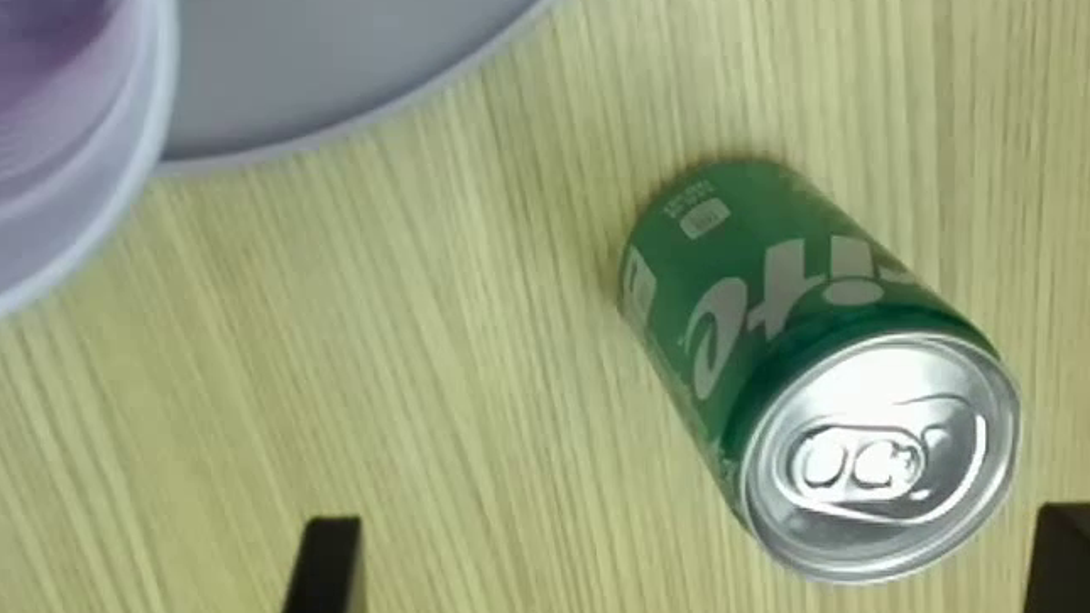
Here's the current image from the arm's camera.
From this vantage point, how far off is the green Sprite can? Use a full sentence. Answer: The camera sees the green Sprite can at a depth of 22.2 centimetres.
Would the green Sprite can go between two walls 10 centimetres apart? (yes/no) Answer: Yes.
